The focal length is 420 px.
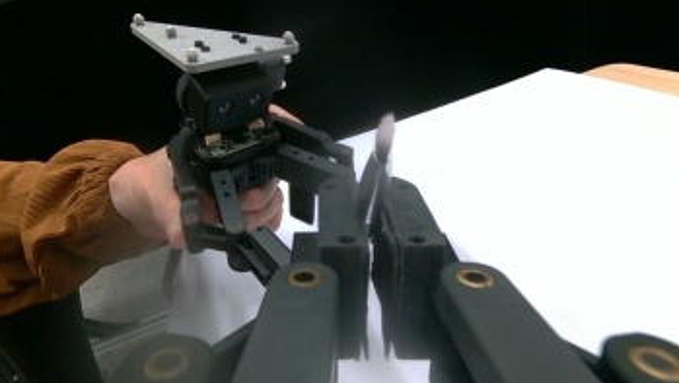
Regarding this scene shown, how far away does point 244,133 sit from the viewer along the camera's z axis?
246 millimetres

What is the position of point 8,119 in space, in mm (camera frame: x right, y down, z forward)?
(-808, -176, 997)

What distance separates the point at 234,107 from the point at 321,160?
0.057m

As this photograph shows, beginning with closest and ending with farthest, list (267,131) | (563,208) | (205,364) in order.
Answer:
(205,364)
(267,131)
(563,208)

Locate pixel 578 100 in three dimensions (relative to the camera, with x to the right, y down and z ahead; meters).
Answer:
(0.259, -0.099, 0.461)

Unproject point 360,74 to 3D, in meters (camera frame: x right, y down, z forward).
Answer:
(0.047, -0.261, 0.941)

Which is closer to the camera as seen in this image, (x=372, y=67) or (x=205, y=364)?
(x=205, y=364)

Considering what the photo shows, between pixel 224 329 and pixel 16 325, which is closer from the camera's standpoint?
pixel 224 329

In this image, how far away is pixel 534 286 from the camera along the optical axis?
262mm

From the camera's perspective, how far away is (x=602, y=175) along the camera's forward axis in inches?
13.37

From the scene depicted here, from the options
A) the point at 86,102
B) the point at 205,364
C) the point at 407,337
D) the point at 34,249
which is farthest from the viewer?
the point at 86,102

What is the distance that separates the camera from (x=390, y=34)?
35.97 inches

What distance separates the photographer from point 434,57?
3.108 feet

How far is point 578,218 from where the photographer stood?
0.303 meters

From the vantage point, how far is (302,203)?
26.7 cm

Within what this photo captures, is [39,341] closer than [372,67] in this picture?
Yes

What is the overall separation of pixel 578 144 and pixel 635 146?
0.138 feet

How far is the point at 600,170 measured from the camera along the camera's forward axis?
0.347 metres

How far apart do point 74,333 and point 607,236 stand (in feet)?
1.532

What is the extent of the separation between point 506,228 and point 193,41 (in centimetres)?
24.6

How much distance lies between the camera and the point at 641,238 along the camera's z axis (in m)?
0.274

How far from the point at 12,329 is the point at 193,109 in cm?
30.5

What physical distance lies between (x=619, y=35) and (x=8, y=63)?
143.9 centimetres
